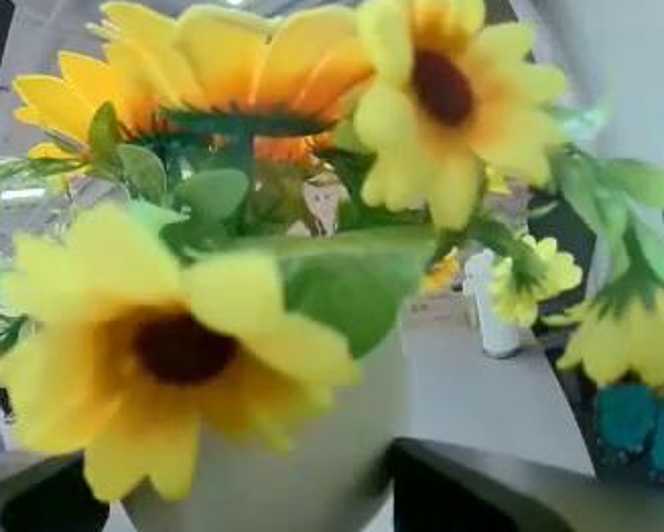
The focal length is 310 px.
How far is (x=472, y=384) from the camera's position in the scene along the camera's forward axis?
0.584 metres

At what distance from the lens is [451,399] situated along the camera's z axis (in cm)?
55.2

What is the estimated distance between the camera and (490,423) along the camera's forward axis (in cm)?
45.5

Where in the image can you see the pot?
[269,500]

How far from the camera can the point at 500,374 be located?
59.3 cm

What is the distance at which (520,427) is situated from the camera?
0.426 m

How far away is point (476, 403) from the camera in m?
0.518
